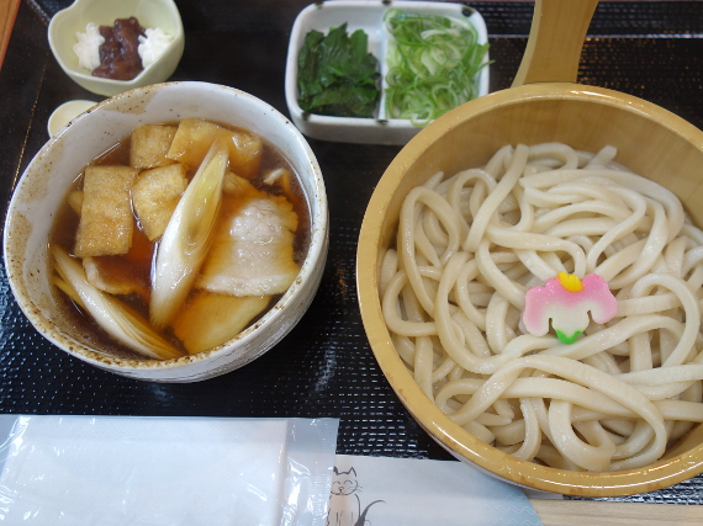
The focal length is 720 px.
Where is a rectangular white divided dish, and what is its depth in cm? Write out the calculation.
Pixel: (376, 48)
Opposite edges: (292, 117), (460, 4)
Size in pixels = √((460 - 292)² + (117 - 4)²) = 202 px
Actual size ≈ 11.0 cm
Depth = focal length × actual size / size in pixels = 720 × 11.0 / 202 = 39.2 cm
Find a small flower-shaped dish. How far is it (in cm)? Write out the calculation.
Pixel: (106, 12)
Opposite edges: (49, 38), (180, 22)
Size in pixels = √((180 - 49)² + (38 - 22)²) = 132 px
Actual size ≈ 7.2 cm
Depth = focal length × actual size / size in pixels = 720 × 7.2 / 132 = 39.3 cm
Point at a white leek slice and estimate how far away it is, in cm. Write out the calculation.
Pixel: (188, 238)
Opposite edges: (156, 324), (222, 144)
Size in pixels = √((222 - 156)² + (324 - 144)²) = 192 px
Actual size ≈ 8.2 cm
Depth = focal length × actual size / size in pixels = 720 × 8.2 / 192 = 30.7 cm
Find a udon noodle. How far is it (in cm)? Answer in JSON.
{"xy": [528, 249], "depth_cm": 31.1}
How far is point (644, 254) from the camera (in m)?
0.309
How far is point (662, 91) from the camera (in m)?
0.392
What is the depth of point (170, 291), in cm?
30.3
